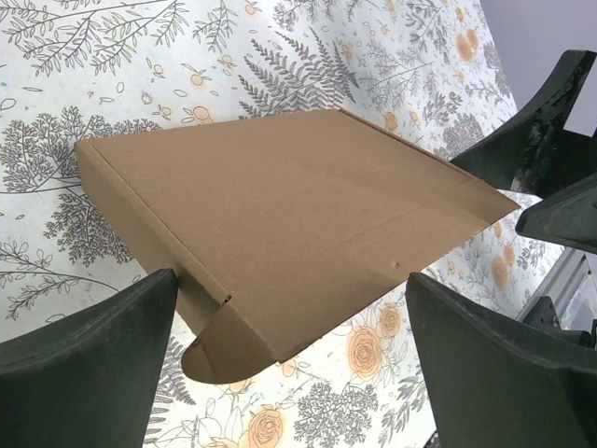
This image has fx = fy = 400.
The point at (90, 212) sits 8.6 inches from the camera.
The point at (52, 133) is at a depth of 8.4 inches.
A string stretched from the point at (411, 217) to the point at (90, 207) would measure 6.8 inches.
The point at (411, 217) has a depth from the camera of 8.2 inches.
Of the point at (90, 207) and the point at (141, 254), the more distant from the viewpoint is the point at (90, 207).
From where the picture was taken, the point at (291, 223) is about 7.0 inches away.
